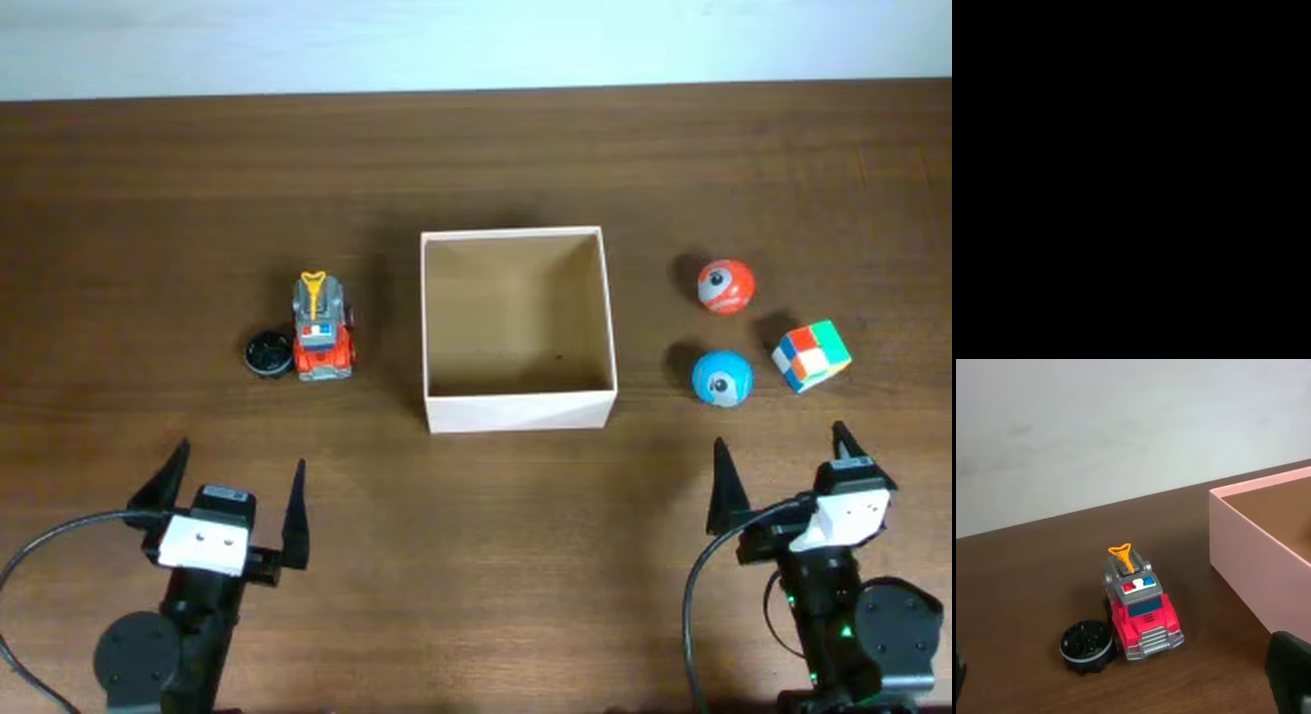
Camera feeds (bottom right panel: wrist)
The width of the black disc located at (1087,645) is 5.2 centimeters.
